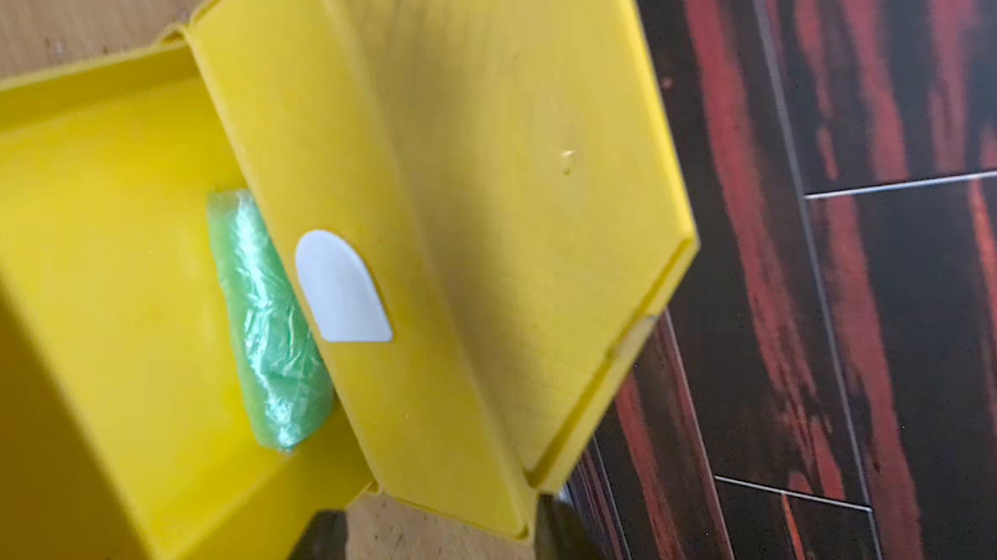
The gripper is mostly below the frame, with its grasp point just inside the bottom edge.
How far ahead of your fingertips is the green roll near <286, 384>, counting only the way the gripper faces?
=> ~12.9 cm
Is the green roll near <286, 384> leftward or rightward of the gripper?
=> left
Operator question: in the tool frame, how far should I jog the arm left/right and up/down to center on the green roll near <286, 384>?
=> left by 6.5 cm / down by 8.7 cm
